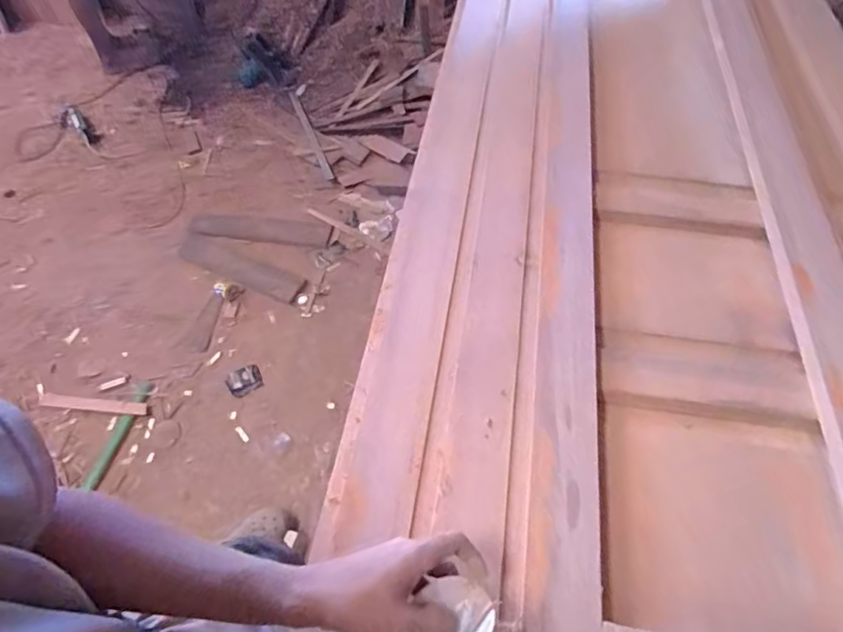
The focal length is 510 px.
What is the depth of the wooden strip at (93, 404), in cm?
159.9
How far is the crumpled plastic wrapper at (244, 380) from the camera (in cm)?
162.6
